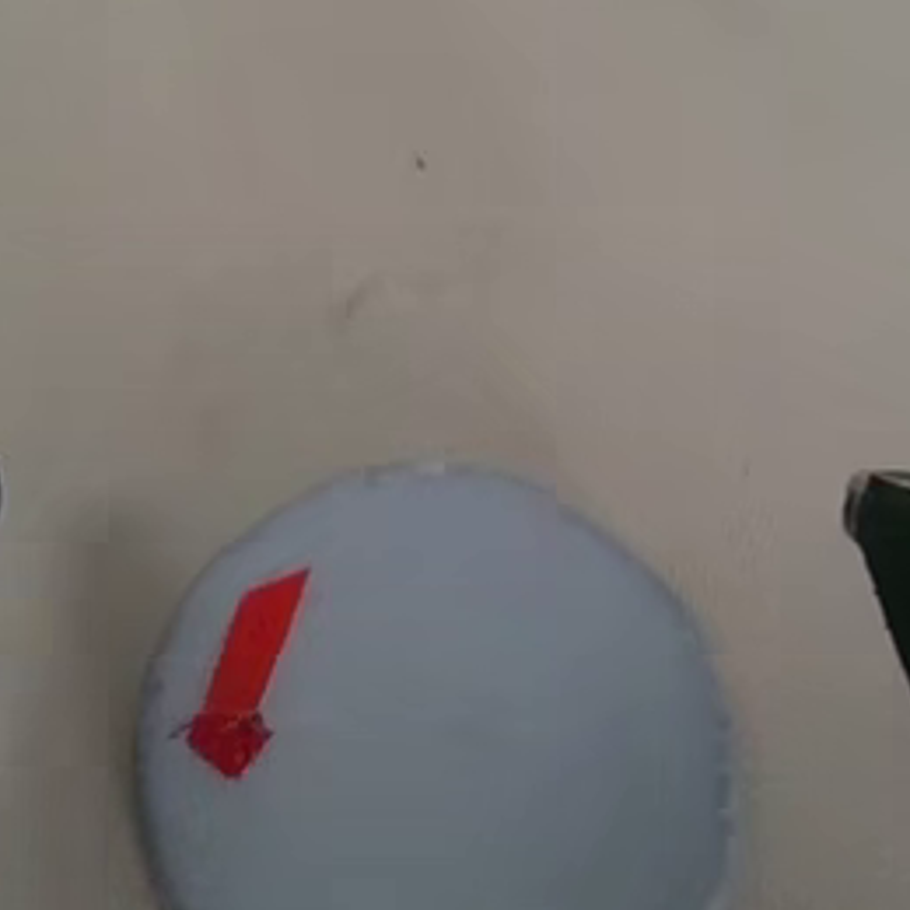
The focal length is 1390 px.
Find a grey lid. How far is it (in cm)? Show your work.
Pixel: (453, 862)
Opposite edges: (141, 780), (729, 780)
Size in pixels = 729 - 141 = 588 px
Real size: about 4.5 cm
Depth = focal length * real size / size in pixels = 1390 * 4.5 / 588 = 10.6 cm
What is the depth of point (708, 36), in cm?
15.7
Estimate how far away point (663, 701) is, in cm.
11.0
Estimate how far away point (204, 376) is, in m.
0.128
